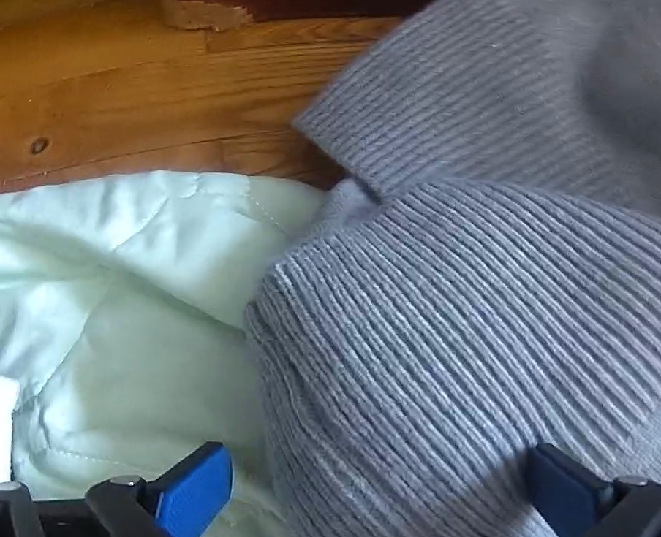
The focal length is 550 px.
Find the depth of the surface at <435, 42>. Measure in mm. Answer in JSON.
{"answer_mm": 199}

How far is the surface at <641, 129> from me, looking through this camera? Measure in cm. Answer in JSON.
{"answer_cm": 16.8}

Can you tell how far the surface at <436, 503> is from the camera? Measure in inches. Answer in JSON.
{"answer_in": 4.9}

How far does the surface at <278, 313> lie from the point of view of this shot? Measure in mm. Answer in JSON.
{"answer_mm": 161}

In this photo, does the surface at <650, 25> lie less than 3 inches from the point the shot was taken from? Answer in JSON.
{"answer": false}

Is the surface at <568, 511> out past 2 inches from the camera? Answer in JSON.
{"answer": true}

